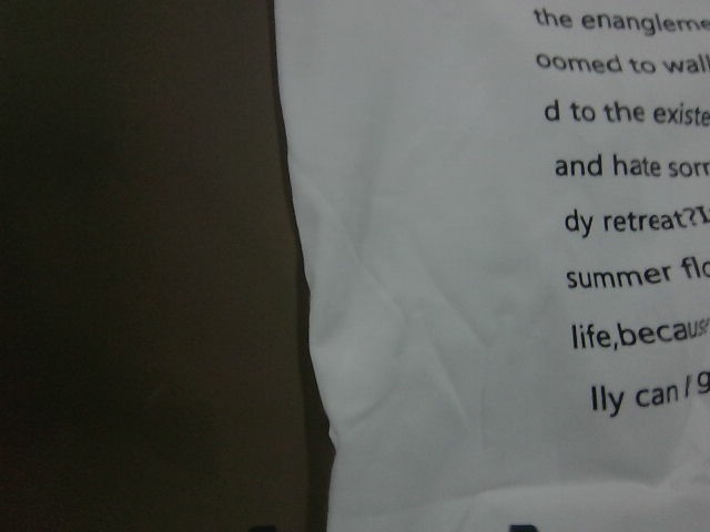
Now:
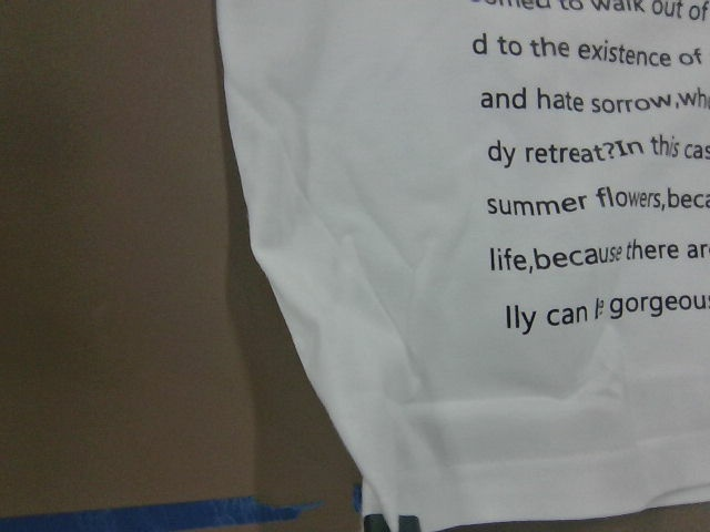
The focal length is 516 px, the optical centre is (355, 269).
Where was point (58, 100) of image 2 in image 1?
[113, 180]
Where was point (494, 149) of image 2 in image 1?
[571, 218]
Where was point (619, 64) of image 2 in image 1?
[695, 127]
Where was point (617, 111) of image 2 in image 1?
[695, 175]
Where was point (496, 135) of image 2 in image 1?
[572, 204]
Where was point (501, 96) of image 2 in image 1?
[576, 164]
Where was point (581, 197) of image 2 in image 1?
[665, 268]
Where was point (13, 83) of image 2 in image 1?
[67, 164]
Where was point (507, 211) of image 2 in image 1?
[587, 284]
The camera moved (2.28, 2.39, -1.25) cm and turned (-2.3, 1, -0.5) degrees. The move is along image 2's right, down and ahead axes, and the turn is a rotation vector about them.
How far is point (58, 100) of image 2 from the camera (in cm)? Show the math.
Match in image 1: (113, 180)
Lens distortion: small
Without the rotation = (113, 180) rotated by (2.3, -1, 0.5) degrees = (101, 155)
Shift in y = 155 − 100 = 55 px
Pixels from centre = 155 − 269 = -114 px
Depth = (focal length × move down − pixels from centre × move ahead) ÷ shift = (516 × 2.39 − (-114) × (-1.25)) ÷ 55 = (1233.24 − 142.5) ÷ 55 = 1090.74 ÷ 55 = 19.8 cm
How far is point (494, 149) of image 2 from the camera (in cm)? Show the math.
Match in image 1: (571, 218)
Lens distortion: small
Without the rotation = (571, 218) rotated by (2.3, -1, 0.5) degrees = (562, 199)
Shift in x = 562 − 494 = 68 px
Pixels from centre = 562 − 355 = 207 px
Depth = (focal length × move right − pixels from centre × move ahead) ÷ shift = (516 × 2.28 − 207 × (-1.25)) ÷ 68 = (1176.48 − (-258.75)) ÷ 68 = 1435.23 ÷ 68 = 21.1 cm
